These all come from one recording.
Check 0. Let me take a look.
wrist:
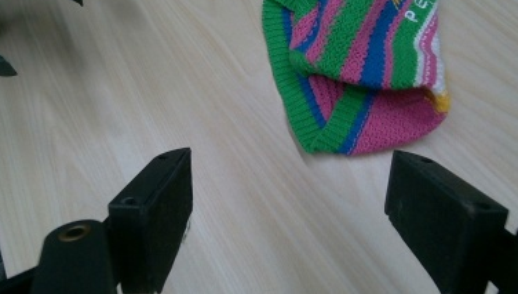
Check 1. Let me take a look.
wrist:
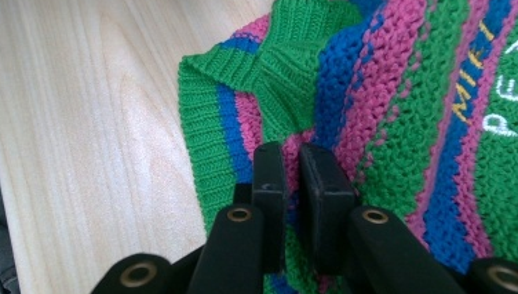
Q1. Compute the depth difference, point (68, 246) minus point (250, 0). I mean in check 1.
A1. Approx. -0.8 inches

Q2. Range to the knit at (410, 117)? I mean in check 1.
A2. Approx. 3.1 inches

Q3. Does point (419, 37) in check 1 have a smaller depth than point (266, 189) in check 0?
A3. Yep

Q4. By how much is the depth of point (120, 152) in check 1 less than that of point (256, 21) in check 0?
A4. 4.9 inches

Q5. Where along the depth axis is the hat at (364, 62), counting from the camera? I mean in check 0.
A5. Approx. 8.0 inches

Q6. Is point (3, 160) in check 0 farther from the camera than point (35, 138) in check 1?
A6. Yep

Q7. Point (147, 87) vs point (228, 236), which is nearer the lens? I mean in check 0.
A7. Point (228, 236)

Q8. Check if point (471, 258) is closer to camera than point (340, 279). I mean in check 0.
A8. Yep

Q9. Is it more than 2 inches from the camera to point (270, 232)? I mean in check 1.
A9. Yep

